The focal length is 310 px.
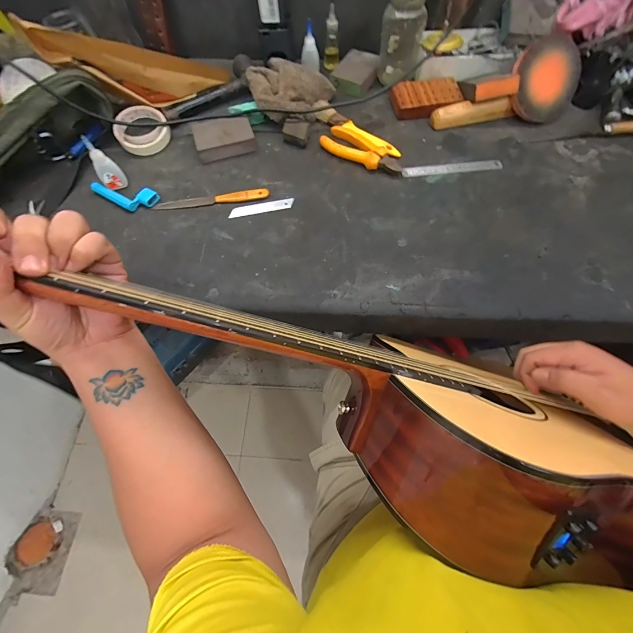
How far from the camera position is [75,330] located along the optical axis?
26.8 cm

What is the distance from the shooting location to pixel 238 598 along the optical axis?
8.51 inches

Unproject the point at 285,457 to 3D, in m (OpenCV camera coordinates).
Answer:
(-0.102, 0.475, 1.053)

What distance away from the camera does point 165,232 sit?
1.610ft

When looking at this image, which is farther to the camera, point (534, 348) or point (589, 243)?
point (589, 243)

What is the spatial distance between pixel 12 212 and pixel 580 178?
90.6cm

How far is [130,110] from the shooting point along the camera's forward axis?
21.93 inches

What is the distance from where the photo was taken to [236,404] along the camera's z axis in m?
1.130

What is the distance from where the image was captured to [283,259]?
467 millimetres

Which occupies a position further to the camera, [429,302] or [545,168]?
[545,168]

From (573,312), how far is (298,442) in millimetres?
885

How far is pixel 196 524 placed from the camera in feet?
0.969

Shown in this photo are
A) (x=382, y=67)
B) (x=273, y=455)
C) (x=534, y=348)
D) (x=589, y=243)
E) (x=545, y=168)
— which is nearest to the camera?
(x=534, y=348)

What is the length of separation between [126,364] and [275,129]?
488 millimetres

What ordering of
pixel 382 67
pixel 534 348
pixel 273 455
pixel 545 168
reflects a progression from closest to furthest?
pixel 534 348
pixel 545 168
pixel 382 67
pixel 273 455

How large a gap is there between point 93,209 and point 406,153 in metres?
0.539

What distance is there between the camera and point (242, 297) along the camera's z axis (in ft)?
1.444

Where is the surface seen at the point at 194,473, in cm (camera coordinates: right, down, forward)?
(-11.9, 15.3, 30.6)

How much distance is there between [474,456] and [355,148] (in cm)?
50.7

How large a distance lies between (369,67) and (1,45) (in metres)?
0.736

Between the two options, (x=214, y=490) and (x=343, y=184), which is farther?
(x=343, y=184)

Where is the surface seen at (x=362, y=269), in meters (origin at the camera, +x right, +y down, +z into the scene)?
(0.067, -0.068, 0.454)

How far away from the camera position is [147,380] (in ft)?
1.002
